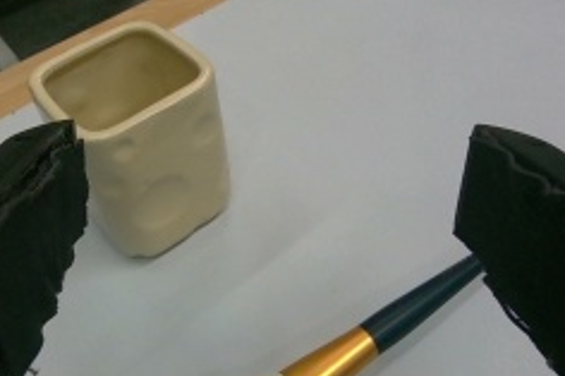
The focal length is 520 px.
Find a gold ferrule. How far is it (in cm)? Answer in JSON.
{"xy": [322, 370], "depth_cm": 24.2}
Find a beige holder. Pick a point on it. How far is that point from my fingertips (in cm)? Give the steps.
Where the fingertips would meet: pixel (266, 171), depth ≈ 11.4 cm
Beige holder: pixel (128, 82), depth ≈ 32.3 cm
Forward = object depth - fingertip depth = 32.3 - 11.4 = 20.9 cm
Right of the fingertips ≈ -6.8 cm
Down from the fingertips ≈ -4.1 cm
Total distance = √(forward² + right² + down²) = √(20.9² + (-6.8)² + (-4.1)²) = 22.4 cm
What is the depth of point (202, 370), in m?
0.264
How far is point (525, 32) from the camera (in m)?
0.429
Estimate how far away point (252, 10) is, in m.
0.497
